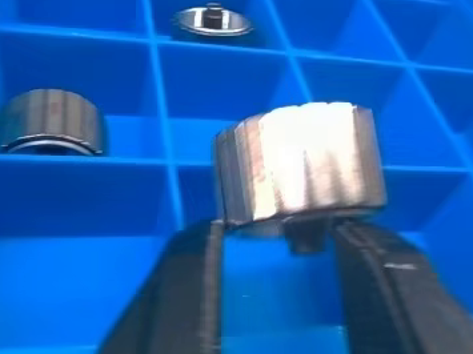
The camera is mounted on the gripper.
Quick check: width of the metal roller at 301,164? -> 3.2 centimeters.
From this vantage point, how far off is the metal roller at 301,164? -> 9.6 centimeters.
